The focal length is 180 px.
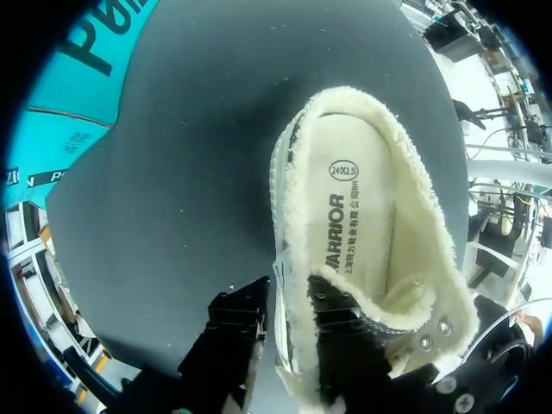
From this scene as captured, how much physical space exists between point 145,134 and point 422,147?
0.244m

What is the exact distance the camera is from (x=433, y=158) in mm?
127

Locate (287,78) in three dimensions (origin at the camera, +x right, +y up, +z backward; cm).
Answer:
(0.4, 10.0, -10.9)

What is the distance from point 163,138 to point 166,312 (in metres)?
0.162

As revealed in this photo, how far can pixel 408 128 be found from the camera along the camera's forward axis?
0.397ft

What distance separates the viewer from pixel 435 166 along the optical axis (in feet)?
0.423

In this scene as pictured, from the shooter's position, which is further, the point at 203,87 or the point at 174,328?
the point at 174,328

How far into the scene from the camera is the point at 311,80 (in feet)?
0.362

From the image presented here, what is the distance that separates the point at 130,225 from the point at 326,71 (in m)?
0.209

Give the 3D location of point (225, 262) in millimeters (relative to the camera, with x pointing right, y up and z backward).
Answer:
(-43, -38, -130)

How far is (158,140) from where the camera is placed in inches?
4.32

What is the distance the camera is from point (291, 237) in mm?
88

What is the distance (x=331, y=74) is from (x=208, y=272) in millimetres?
185

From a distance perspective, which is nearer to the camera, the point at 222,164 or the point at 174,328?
the point at 222,164

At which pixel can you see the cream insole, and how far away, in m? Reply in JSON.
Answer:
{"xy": [354, 216], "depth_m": 0.114}

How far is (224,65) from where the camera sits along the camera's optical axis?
103 millimetres

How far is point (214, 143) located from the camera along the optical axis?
0.376 feet
